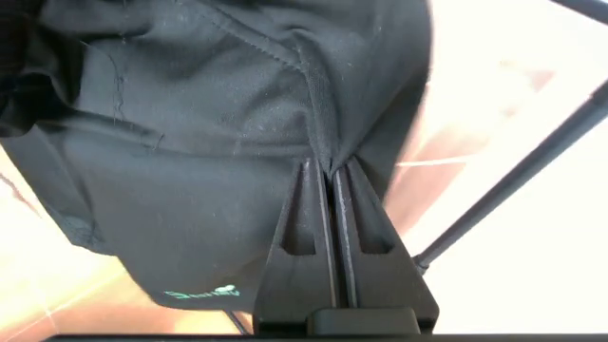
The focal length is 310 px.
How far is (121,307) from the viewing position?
1080mm

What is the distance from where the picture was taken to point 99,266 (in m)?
1.152

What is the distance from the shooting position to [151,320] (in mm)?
1069

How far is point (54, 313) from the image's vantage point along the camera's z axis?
1.035 metres

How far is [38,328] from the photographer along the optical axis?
1.003 metres

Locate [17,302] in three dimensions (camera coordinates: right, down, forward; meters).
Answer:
(-0.974, 0.449, 1.039)

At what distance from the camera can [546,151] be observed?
0.297m

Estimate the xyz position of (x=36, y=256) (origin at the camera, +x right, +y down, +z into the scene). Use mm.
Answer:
(-987, 315, 1127)

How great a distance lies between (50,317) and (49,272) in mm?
164

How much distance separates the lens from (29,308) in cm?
103.6

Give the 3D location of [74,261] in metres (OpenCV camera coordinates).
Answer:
(-0.855, 0.340, 1.142)

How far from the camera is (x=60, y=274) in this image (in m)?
1.104

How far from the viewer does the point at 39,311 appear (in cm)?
103.3
